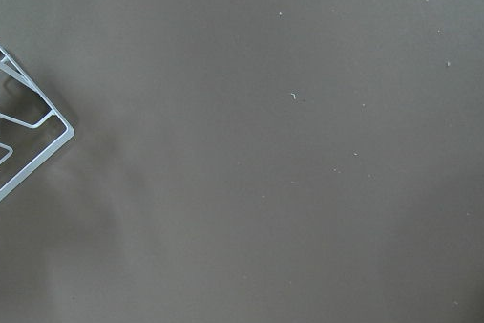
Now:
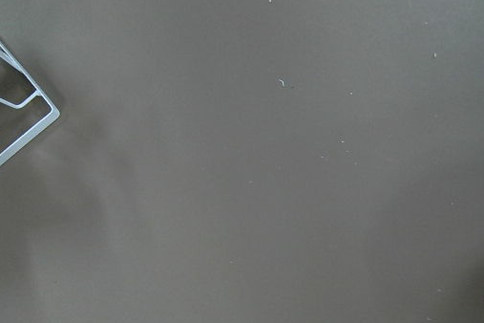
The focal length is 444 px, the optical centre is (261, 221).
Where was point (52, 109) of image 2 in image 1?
[66, 128]
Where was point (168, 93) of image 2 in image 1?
[180, 109]
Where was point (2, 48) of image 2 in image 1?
[17, 69]
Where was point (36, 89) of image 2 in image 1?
[51, 108]
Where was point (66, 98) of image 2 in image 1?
[80, 117]
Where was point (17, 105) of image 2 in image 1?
[33, 125]
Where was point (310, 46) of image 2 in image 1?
[321, 58]
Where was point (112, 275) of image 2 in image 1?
[128, 291]
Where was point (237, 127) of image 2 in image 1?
[249, 142]
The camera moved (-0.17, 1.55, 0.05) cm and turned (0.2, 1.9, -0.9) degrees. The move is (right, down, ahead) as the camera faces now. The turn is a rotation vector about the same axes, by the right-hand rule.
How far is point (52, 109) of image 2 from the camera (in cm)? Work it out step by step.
In image 1: (66, 128)
Lens distortion: small
Without the rotation = (66, 128) rotated by (-0.2, -1.9, 0.9) degrees = (50, 125)
Shift in y = 125 − 109 = 16 px
Pixels from centre = 125 − 221 = -96 px
Depth = (focal length × move down − pixels from centre × move ahead) ÷ shift = (444 × 1.55 − (-96) × 0.05) ÷ 16 = (688.2 − (-4.8)) ÷ 16 = 693 ÷ 16 = 43.3 cm
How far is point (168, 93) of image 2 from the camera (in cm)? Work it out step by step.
In image 1: (180, 109)
Lens distortion: small
Without the rotation = (180, 109) rotated by (-0.2, -1.9, 0.9) degrees = (167, 109)
Shift in y = 109 − 93 = 16 px
Pixels from centre = 109 − 221 = -112 px
Depth = (focal length × move down − pixels from centre × move ahead) ÷ shift = (444 × 1.55 − (-112) × 0.05) ÷ 16 = (688.2 − (-5.6)) ÷ 16 = 693.8 ÷ 16 = 43.4 cm
